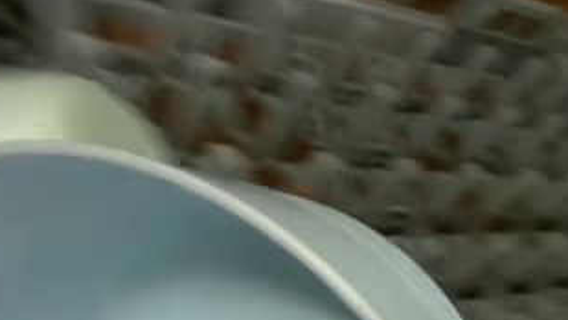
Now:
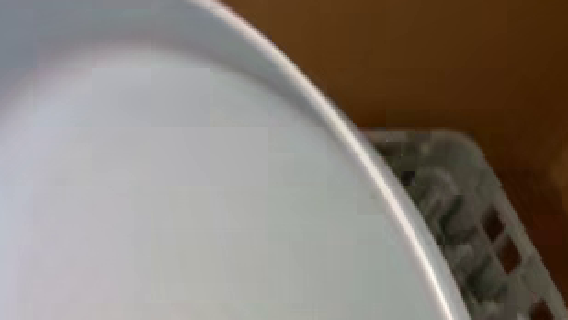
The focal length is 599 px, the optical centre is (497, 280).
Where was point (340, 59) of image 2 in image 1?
out of view
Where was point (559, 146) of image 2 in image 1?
out of view
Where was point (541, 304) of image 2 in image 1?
out of view
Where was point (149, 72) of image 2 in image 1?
out of view
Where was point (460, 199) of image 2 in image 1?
out of view
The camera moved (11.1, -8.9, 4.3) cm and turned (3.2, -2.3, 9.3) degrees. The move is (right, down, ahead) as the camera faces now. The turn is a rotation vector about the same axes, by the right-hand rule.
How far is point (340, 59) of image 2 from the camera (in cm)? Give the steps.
Match in image 1: out of view, so can't triangulate
Depth by eye ≈ 44.4 cm
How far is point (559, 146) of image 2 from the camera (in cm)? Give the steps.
Match in image 1: out of view, so can't triangulate
Depth by eye ≈ 66.4 cm
